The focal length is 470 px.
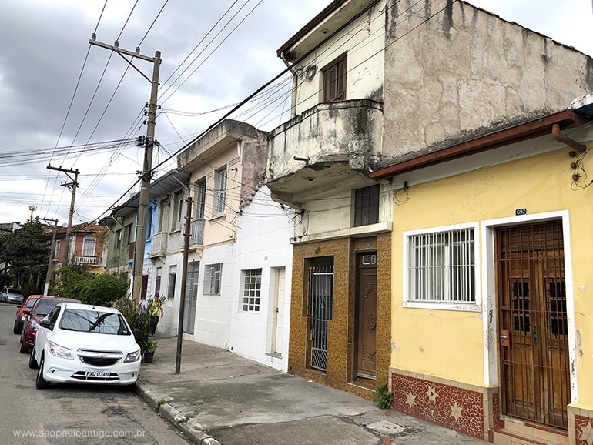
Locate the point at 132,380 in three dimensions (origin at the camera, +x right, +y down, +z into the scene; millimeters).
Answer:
(-3081, 2966, 8883)

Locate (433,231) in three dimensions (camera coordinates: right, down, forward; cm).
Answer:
(217, 14, 750)

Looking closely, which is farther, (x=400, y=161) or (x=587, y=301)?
(x=400, y=161)

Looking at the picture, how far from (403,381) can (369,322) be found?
5.31ft

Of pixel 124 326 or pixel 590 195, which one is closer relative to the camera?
pixel 590 195

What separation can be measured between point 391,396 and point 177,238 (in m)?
13.4

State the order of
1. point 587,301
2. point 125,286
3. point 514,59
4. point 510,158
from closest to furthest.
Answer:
point 587,301 → point 510,158 → point 514,59 → point 125,286

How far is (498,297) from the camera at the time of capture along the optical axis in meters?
6.55

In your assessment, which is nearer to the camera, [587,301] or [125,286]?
[587,301]

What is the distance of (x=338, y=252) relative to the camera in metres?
9.73

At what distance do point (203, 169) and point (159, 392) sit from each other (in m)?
10.3

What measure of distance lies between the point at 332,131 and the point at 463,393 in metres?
4.94

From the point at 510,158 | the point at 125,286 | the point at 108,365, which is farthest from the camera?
the point at 125,286

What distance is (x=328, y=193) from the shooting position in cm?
1027

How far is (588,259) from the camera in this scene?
5.42m

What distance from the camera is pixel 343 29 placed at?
1026 cm

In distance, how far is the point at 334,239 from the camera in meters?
9.92

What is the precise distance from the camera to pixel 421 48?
9430mm

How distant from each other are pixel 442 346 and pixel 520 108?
6278 millimetres

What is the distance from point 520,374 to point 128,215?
2560cm

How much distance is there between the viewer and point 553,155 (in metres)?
5.96

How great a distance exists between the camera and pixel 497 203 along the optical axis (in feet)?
21.6

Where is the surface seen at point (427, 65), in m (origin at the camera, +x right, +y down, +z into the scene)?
(2.61, -3.12, 9.44)
